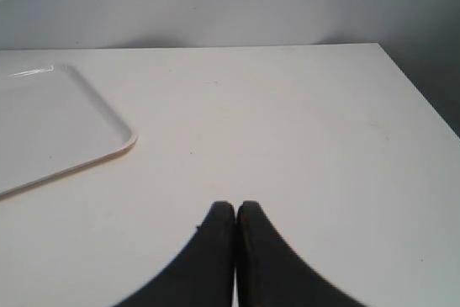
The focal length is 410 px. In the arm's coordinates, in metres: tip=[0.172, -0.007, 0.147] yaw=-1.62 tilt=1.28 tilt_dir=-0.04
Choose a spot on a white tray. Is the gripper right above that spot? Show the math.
White tray: pixel (37, 132)
Where the gripper would land: below the picture
Gap right in the picture: about -0.216 m
Gap up in the picture: about 0.308 m
Picture right, in the arm's axes = (cos(yaw), sin(yaw)) = (cos(-1.62), sin(-1.62)) = (-0.049, -0.999)
Picture up, in the arm's axes = (-sin(yaw), cos(yaw)) = (0.999, -0.049)
Move = gap right * picture right + gap up * picture up = -0.216 * (-0.049, -0.999) + 0.308 * (0.999, -0.049) = (0.318, 0.201) m
Target = tip + move = (0.172, -0.007) + (0.318, 0.201) = (0.490, 0.194) m
Distance to move = sqrt(0.318^2 + 0.201^2) = 0.376 m
Lined up (within 0.02 m)? 0.376 >= 0.02, so no
